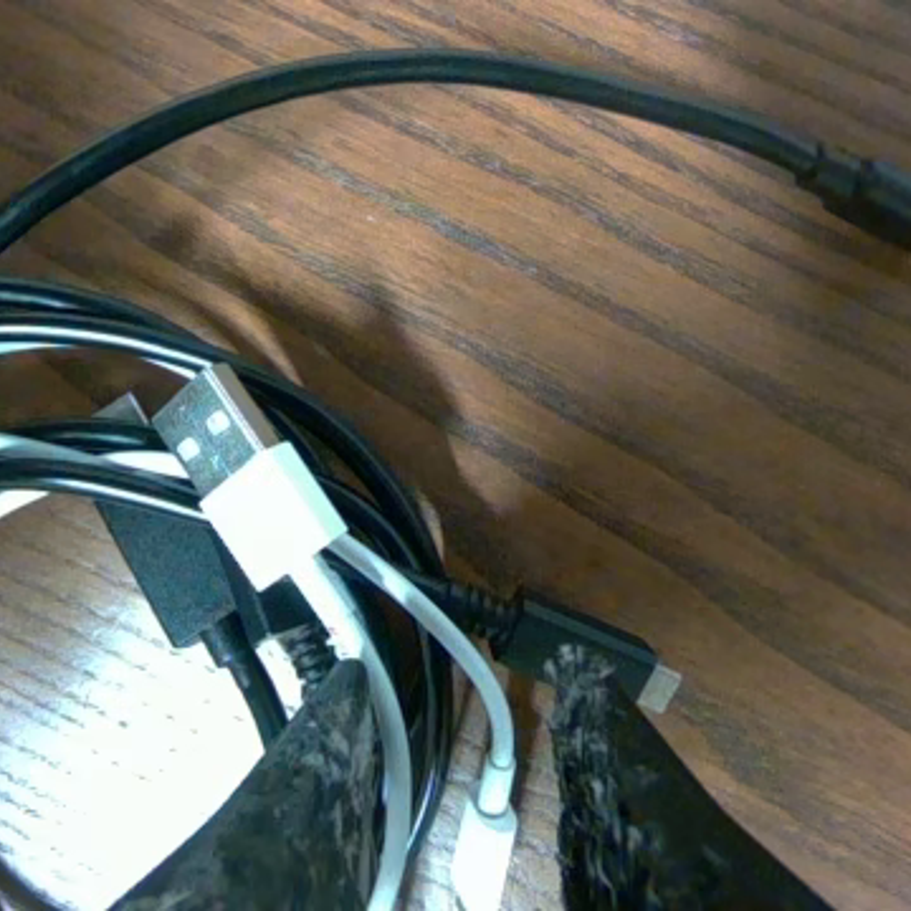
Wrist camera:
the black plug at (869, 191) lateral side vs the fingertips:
right
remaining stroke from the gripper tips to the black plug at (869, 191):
60 mm
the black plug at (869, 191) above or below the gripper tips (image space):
above
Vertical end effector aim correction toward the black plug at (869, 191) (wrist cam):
up
